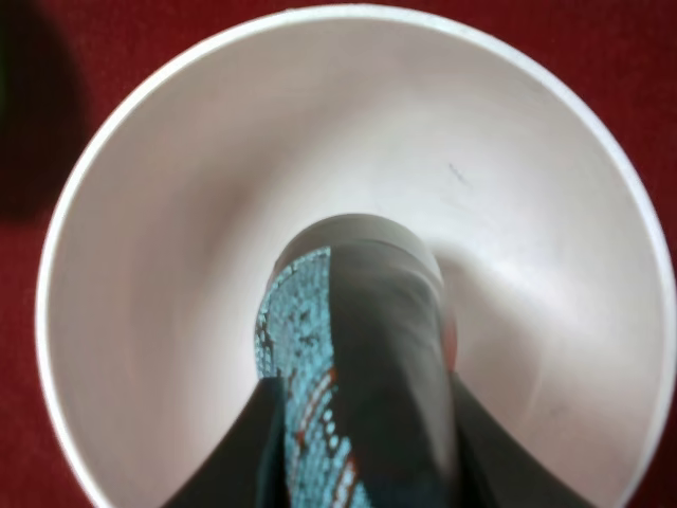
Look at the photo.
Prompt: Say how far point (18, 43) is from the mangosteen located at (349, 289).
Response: Can't see any mangosteen.

Prompt: Can you tell how far point (248, 225) is from the camera?
Response: About 217 millimetres.

Prompt: Find a bowl. Give the pixel, then the depth in millimeters.
Response: (158, 264), 190 millimetres

